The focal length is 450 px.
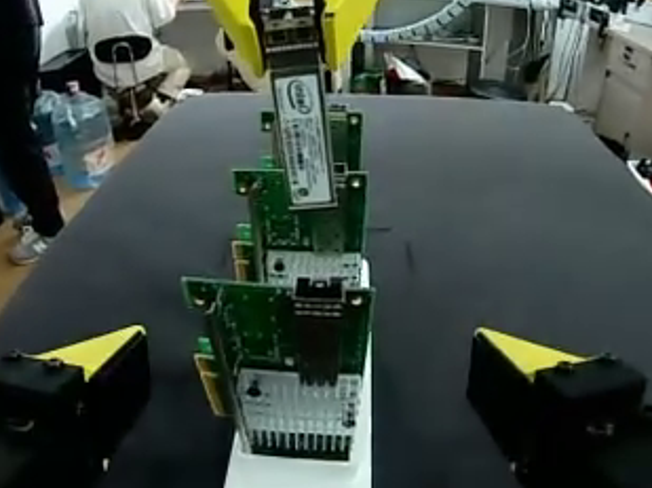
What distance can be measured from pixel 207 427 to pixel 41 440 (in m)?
0.215

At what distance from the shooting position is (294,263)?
0.772 ft

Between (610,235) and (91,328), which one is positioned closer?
(91,328)

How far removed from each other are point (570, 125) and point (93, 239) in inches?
27.24

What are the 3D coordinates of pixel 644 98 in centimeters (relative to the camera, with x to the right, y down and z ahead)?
(139.7, -56.1, 148.7)

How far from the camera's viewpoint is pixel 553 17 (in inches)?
84.22

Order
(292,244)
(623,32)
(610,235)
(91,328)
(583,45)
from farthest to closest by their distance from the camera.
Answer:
(583,45), (623,32), (610,235), (91,328), (292,244)

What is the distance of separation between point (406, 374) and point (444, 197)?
0.771ft

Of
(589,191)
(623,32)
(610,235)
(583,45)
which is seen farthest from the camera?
(583,45)

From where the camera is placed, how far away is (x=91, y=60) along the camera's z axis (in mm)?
2027

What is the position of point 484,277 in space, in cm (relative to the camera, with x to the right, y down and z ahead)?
(13.6, 3.2, 36.8)

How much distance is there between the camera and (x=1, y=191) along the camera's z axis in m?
1.625

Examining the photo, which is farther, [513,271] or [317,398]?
[513,271]

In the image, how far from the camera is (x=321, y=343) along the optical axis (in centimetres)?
14.8

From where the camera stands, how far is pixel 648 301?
328 mm

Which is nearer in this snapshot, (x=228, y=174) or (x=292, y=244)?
(x=292, y=244)

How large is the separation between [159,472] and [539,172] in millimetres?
513

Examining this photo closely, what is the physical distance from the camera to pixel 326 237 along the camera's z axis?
0.225m

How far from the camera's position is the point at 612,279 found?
35.4cm

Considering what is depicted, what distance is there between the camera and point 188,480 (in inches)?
8.93

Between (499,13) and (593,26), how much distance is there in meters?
0.785

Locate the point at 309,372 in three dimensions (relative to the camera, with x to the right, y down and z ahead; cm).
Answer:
(-0.6, 4.9, 16.3)

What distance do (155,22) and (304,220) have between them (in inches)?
86.29
